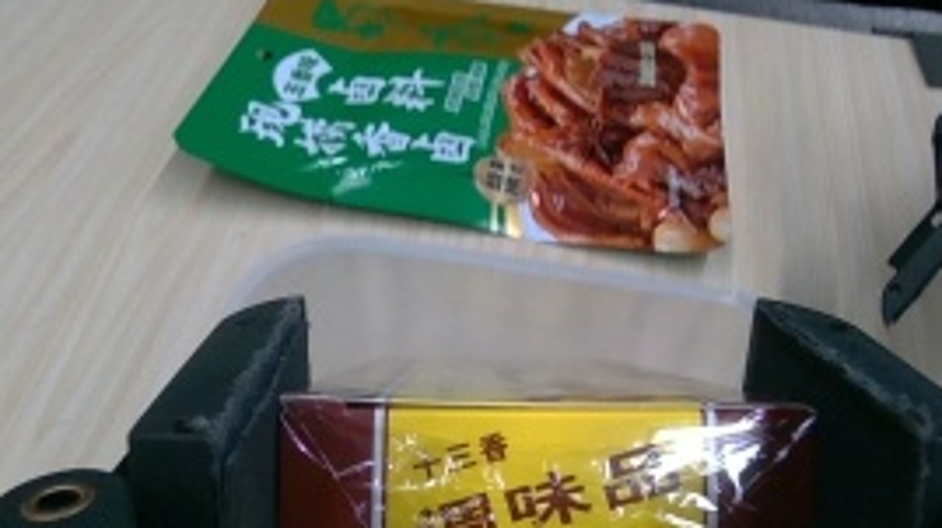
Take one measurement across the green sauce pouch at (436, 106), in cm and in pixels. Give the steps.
Actual size ≈ 22.8 cm
Edge pixels: (216, 76), (722, 145)
Size in the image = √((722 - 216)² + (145 - 76)²) = 511 px
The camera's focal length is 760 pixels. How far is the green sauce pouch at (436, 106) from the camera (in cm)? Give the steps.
Depth = focal length × actual size / size in the image = 760 × 22.8 / 511 = 33.9 cm
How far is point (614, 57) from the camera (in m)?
0.368
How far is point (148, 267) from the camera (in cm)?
29.8
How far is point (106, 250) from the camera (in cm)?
30.2
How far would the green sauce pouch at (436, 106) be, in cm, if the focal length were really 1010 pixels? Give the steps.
Depth = focal length × actual size / size in the image = 1010 × 22.8 / 511 = 45.1 cm
